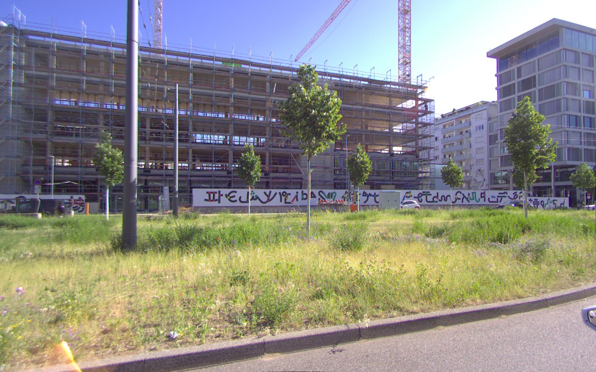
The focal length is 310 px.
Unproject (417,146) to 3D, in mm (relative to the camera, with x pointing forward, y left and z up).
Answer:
(53429, -20428, 7088)

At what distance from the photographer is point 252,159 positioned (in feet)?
79.4

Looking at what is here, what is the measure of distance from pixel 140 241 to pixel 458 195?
45.6 meters

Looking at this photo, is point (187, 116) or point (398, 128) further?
point (398, 128)

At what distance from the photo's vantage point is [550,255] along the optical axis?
21.0 feet

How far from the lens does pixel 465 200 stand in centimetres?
4500

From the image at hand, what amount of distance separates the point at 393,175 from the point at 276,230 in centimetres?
4605

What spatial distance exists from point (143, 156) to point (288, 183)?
21.5 m

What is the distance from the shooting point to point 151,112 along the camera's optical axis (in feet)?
131

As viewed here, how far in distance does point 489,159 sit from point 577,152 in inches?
766

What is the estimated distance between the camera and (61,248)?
27.5 feet

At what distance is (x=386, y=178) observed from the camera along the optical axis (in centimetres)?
5209

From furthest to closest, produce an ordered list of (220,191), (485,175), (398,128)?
(485,175) > (398,128) > (220,191)

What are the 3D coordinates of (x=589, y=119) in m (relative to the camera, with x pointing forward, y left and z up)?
(61.62, -58.27, 13.42)

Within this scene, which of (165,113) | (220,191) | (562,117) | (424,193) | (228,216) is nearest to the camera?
(228,216)

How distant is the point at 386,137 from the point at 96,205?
45408mm

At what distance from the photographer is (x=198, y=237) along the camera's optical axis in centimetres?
781

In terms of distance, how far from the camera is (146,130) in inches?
1600

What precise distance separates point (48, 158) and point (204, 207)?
20.1m

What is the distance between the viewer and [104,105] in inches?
1546

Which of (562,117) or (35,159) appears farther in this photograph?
(562,117)

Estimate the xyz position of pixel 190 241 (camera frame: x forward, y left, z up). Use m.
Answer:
(7.76, 2.79, -1.29)

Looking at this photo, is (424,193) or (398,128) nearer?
(424,193)
